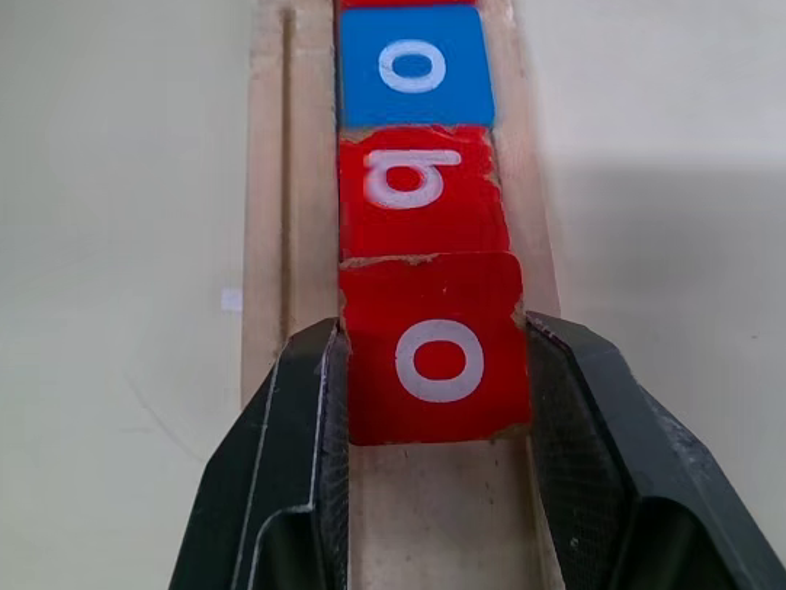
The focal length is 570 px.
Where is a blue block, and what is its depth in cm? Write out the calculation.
Location: (407, 41)
Endpoints: (340, 68), (487, 65)
Apparent size = √((487 - 340)² + (68 - 65)²) = 147 px
Actual size ≈ 3.1 cm
Depth = focal length · actual size / apparent size = 570 · 3.1 / 147 = 12.0 cm
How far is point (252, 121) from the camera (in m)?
0.124
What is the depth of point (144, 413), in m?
0.107
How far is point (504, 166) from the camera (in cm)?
12.1
